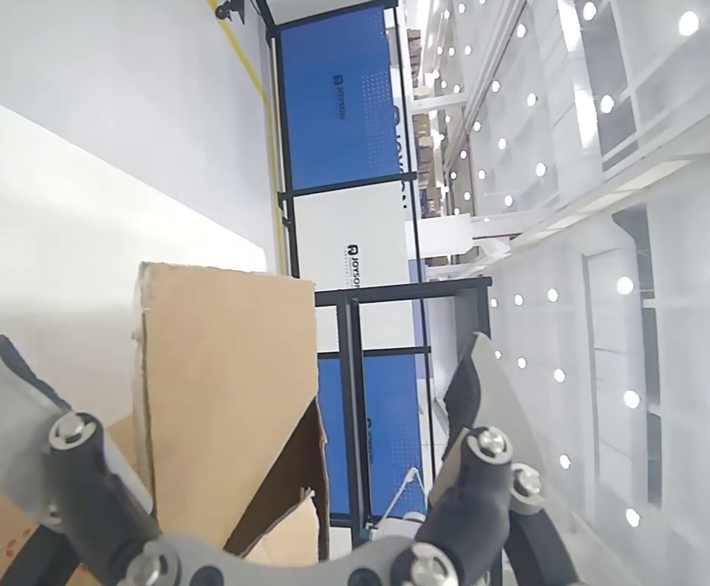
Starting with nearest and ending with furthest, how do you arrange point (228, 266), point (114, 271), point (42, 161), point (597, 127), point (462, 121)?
point (42, 161) → point (114, 271) → point (228, 266) → point (597, 127) → point (462, 121)

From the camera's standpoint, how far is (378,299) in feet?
3.070

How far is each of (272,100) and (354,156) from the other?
897 mm

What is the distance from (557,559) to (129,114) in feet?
5.519

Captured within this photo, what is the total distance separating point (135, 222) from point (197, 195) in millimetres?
1633

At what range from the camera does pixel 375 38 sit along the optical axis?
3.280 meters

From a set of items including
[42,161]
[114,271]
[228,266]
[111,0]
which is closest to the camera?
[42,161]

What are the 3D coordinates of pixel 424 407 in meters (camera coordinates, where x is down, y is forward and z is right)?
(0.966, 3.218, 0.584)

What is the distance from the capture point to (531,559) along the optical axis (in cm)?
7.6

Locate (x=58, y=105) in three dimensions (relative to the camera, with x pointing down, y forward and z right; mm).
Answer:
(-560, 969, -857)

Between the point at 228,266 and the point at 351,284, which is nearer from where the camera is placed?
the point at 228,266

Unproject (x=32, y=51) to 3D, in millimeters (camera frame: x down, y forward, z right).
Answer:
(-675, 886, -873)

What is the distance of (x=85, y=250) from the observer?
0.273 metres

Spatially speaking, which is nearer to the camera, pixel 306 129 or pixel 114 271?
pixel 114 271

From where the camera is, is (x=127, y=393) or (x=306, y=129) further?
(x=306, y=129)

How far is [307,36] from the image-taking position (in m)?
3.321

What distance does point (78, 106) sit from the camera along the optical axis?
1.050 metres

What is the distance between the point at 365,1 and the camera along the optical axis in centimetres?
328.8

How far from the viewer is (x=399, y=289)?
0.945 metres

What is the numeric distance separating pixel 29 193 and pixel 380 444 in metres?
3.248

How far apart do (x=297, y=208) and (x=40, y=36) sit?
7.894 feet

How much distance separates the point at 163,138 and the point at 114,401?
159.0cm

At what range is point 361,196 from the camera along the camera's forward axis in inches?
128.49
